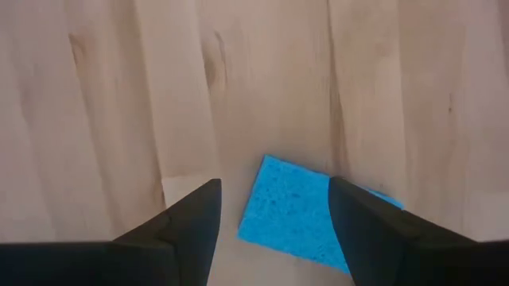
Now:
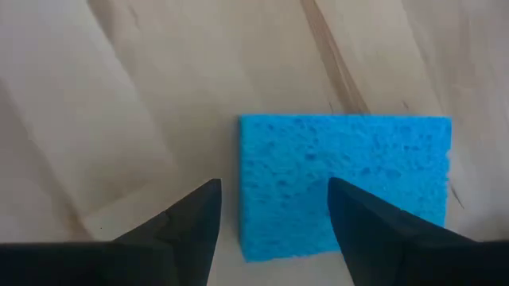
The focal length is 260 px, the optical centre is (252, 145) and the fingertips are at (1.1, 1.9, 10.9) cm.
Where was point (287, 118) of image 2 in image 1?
[289, 168]
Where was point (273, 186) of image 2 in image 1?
[268, 202]
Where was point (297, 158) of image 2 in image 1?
[287, 193]
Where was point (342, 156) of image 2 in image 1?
[316, 201]
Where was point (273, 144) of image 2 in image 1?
[275, 180]
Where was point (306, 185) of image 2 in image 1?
[287, 210]
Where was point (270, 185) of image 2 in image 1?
[266, 201]
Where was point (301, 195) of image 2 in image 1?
[282, 214]
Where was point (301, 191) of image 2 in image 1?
[283, 212]
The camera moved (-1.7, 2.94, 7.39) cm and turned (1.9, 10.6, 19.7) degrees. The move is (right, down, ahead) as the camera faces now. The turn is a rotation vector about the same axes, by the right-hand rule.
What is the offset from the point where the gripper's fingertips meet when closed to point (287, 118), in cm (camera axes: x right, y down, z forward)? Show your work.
In image 1: (289, 168)
Lens distortion: small
Corrected for the turn = (289, 168) rotated by (-1.9, -10.6, -19.7) degrees = (249, 171)
Parallax in y = 171 − 118 = 53 px
Pixels from centre = 171 − 145 = 26 px
Depth = (focal length × move down − pixels from centre × move ahead) ÷ parallax = (260 × 2.94 − 26 × 7.39) ÷ 53 = (764.4 − 192.14) ÷ 53 = 572.26 ÷ 53 = 10.8 cm
Right of the camera = (x − centre x) × depth ÷ focal length = (287 − 252) × 10.8 ÷ 260 = 1.5 cm
Down from the camera = (y − centre y) × depth ÷ focal length = (118 − 145) × 10.8 ÷ 260 = -1.1 cm
Offset = (right, down, depth) − fingertips = (1.5, -1.1, 10.8) − (1.1, 1.9, 10.9) = (0.4, -3.0, -0.1) cm
Between the fingers? no
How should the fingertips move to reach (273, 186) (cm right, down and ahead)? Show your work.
In image 1: (268, 202)
Lens distortion: small
Corrected for the turn = (268, 202) rotated by (-1.9, -10.6, -19.7) degrees = (241, 210)
Parallax in x = 241 − 273 = -32 px
Pixels from centre = 241 − 252 = -11 px
Depth = (focal length × move right − pixels from centre × move ahead) ÷ parallax = (260 × (-1.7) − (-11) × 7.39) ÷ (-32) = (-442 − (-81.29)) ÷ (-32) = -360.71 ÷ (-32) = 11.3 cm
Right of the camera = (x − centre x) × depth ÷ focal length = (273 − 252) × 11.3 ÷ 260 = 0.9 cm
Down from the camera = (y − centre y) × depth ÷ focal length = (186 − 145) × 11.3 ÷ 260 = 1.8 cm
Offset = (right, down, depth) − fingertips = (0.9, 1.8, 11.3) − (1.1, 1.9, 10.9) = (-0.2, -0.1, 0.4) cm
Between the fingers? yes
